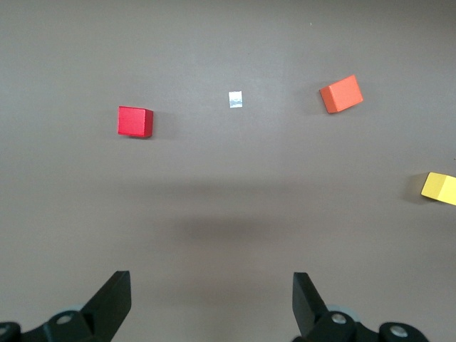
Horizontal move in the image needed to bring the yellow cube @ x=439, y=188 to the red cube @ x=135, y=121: left.
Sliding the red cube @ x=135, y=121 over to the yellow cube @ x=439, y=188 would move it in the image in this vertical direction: down.
